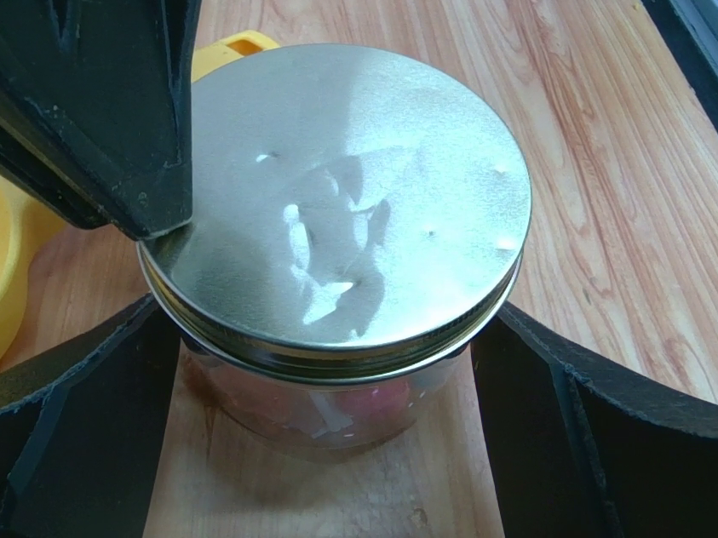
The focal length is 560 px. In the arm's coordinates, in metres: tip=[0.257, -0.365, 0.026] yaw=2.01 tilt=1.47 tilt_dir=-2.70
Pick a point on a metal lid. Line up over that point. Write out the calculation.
Metal lid: pixel (331, 277)
Spot straight below the gripper: (327, 307)
Error right in the picture ≈ 0.000 m
Error up in the picture ≈ -0.019 m (as if seen from straight overhead; perspective puts the point's pixel above the landing spot)
Picture right, in the arm's axes = (cos(yaw), sin(yaw)) = (cos(2.01), sin(2.01)) = (-0.425, 0.905)
Picture up, in the arm's axes = (-sin(yaw), cos(yaw)) = (-0.905, -0.425)
Move = error right · picture right + error up · picture up = 0.000 · (-0.425, 0.905) + (-0.019) · (-0.905, -0.425) = (0.017, 0.008) m
Target = tip + move = (0.257, -0.365) + (0.017, 0.008) = (0.274, -0.357) m
Length of the move = √(0.017² + 0.008²) = 0.019 m
Already lined up (within 0.02 m)? 0.019 < 0.02, so yes
